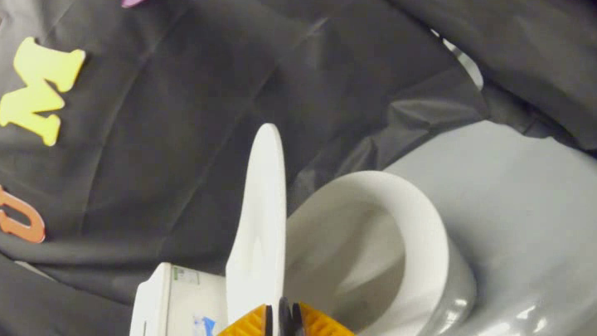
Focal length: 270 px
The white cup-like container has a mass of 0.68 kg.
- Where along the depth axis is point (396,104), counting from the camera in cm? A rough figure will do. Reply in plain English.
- Maybe 96 cm.
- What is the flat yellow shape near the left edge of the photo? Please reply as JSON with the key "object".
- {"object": "letter M"}
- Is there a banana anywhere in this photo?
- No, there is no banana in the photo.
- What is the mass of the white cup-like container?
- The white cup-like container has a mass of 0.68 kg.
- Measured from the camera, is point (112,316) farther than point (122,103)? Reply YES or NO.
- YES
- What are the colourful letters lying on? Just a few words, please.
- A creased black sheet
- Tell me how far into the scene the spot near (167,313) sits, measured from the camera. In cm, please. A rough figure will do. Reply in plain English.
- Estimated at 41 cm.
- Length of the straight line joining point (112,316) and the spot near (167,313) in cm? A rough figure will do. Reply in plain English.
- 102 cm
